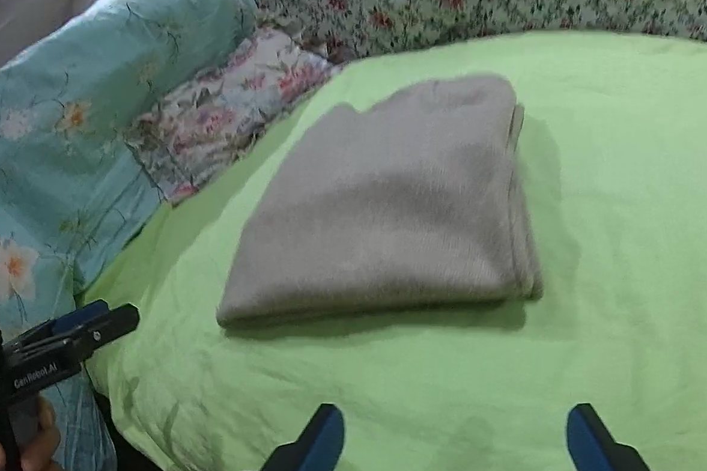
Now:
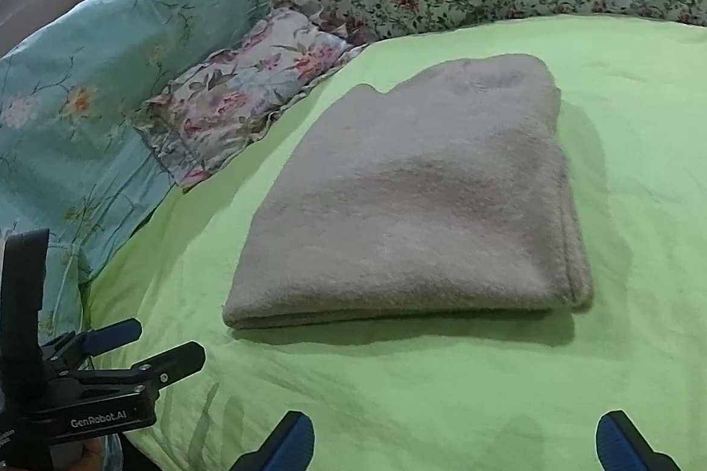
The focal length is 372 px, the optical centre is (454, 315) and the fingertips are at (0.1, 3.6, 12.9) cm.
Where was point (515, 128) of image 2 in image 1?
[474, 142]
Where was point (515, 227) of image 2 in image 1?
[471, 229]
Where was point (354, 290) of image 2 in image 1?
[333, 288]
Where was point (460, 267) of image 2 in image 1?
[424, 265]
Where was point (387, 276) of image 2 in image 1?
[362, 275]
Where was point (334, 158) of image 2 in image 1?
[315, 173]
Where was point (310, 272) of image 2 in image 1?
[295, 274]
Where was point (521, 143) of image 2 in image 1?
[479, 155]
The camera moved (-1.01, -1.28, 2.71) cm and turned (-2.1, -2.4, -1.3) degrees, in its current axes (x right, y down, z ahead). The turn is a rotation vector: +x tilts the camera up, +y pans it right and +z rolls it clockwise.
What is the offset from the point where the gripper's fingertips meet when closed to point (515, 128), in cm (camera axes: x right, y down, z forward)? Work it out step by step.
In image 1: (474, 142)
Lens distortion: too large to triangulate
Estimated depth ≈ 20.7 cm
Right of the camera ≈ 3.8 cm
Down from the camera ≈ -11.5 cm
From the fingertips = (right, down, depth) - fingertips = (3.8, -11.5, 20.7) - (0.1, 3.6, 12.9) = (3.7, -15.1, 7.8) cm
Would closing now pinch that exact spot? no
